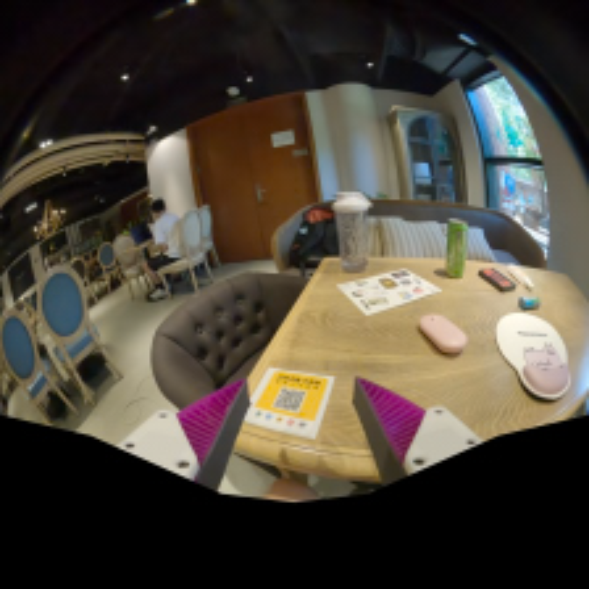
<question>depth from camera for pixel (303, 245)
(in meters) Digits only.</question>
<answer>1.342</answer>
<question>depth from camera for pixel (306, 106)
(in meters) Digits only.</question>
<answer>2.275</answer>
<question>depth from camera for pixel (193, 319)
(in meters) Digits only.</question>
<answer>0.619</answer>
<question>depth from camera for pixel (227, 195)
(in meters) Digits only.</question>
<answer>3.038</answer>
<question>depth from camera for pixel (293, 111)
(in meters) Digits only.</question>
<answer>2.420</answer>
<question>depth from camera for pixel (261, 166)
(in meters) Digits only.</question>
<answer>2.813</answer>
